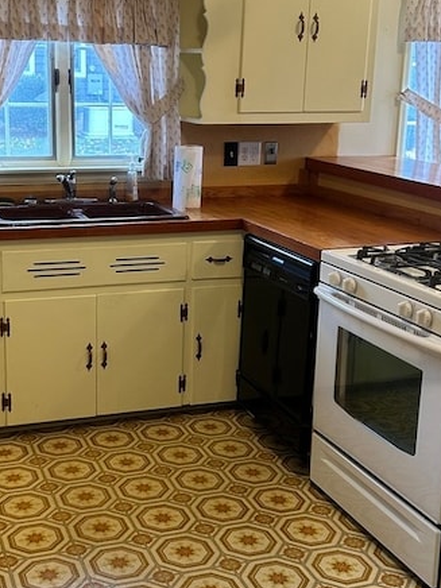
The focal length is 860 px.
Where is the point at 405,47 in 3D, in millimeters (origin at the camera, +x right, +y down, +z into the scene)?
(1041, -1392, 4906)

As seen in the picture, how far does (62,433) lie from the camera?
3.58 m

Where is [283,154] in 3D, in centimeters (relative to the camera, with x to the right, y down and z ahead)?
(32, -70, 433)

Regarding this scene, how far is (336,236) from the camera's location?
3290 millimetres

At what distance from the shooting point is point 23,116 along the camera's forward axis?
3843 mm

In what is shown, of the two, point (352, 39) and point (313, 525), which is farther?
point (352, 39)

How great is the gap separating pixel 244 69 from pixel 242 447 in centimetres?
164

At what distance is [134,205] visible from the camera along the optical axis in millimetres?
3884

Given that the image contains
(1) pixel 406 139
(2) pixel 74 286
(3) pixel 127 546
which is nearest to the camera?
(3) pixel 127 546

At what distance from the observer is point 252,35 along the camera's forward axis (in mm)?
3755

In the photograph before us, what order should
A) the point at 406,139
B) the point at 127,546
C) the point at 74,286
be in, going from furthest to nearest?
the point at 406,139, the point at 74,286, the point at 127,546

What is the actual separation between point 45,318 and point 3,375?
0.92 feet

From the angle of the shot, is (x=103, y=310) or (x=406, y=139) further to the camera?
(x=406, y=139)

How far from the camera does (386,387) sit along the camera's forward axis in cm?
272

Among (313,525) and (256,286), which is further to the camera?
(256,286)

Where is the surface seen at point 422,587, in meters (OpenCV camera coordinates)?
(0.61, 0.88, 2.63)

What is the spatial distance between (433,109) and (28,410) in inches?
116

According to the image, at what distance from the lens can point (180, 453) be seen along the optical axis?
11.3 ft

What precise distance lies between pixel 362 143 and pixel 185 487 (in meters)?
2.39

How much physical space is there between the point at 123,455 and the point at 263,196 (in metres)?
1.53

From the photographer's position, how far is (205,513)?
300 centimetres

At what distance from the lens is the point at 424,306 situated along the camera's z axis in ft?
8.19

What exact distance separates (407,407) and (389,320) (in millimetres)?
268
